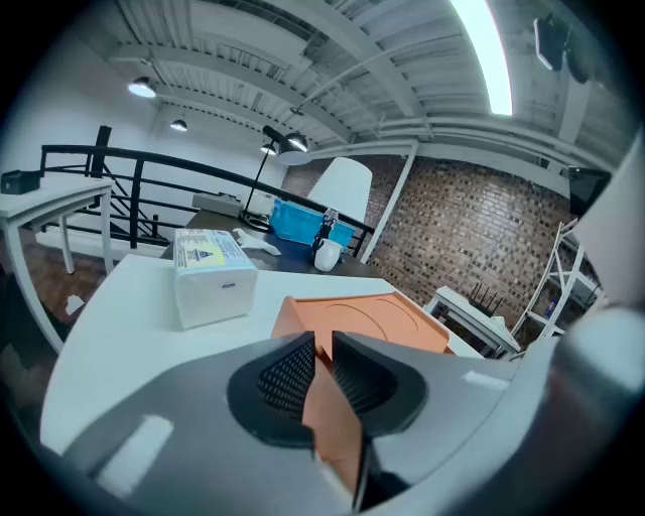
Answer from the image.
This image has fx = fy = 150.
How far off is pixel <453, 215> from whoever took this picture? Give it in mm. Approximately 1480 mm.
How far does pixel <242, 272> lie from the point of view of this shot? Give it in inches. Approximately 6.5 in.
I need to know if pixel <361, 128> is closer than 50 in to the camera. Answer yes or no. No.
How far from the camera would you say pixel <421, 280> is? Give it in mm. Approximately 1689 mm.
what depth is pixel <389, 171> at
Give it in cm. Approximately 221.9 cm.
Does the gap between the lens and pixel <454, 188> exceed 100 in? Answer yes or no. No.
